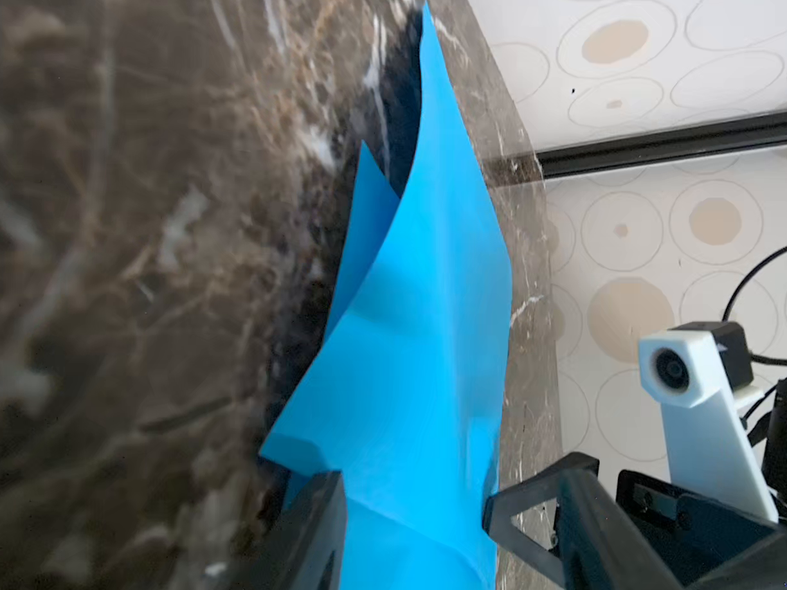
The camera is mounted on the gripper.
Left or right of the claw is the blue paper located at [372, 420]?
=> Left, as far as I can tell.
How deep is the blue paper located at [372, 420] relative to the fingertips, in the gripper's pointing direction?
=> 25 mm forward.
